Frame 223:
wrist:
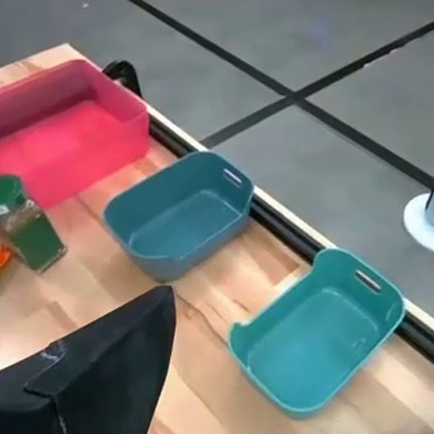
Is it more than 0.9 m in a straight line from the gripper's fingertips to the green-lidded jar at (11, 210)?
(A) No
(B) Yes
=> (A) No
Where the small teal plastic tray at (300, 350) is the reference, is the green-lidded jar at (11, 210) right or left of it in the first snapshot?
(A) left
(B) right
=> (A) left
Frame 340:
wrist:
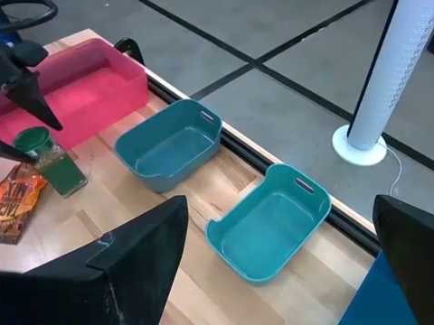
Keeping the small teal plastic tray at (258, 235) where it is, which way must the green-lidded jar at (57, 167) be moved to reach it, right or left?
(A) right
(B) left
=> (A) right
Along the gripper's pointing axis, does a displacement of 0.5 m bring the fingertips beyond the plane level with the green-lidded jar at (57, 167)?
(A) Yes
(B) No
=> (A) Yes
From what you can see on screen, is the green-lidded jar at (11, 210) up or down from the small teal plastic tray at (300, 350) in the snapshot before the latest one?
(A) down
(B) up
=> (B) up
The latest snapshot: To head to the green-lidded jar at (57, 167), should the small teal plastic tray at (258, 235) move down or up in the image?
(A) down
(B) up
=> (B) up
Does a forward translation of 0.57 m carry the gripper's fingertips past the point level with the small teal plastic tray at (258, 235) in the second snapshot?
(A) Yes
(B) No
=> (A) Yes
